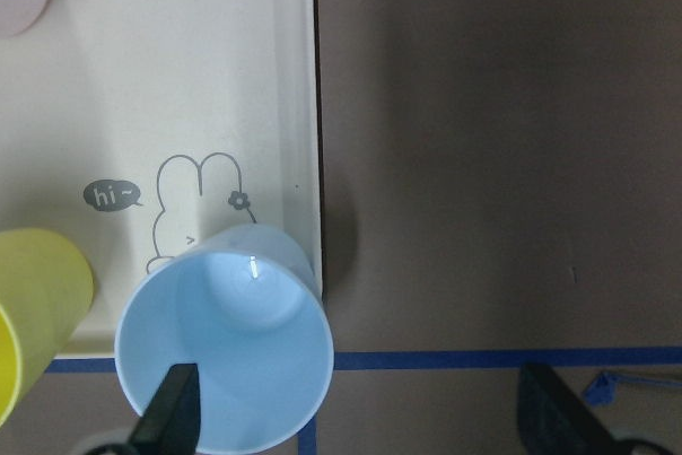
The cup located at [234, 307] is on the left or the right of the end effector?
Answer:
left
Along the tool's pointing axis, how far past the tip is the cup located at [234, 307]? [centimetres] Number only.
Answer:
10.5
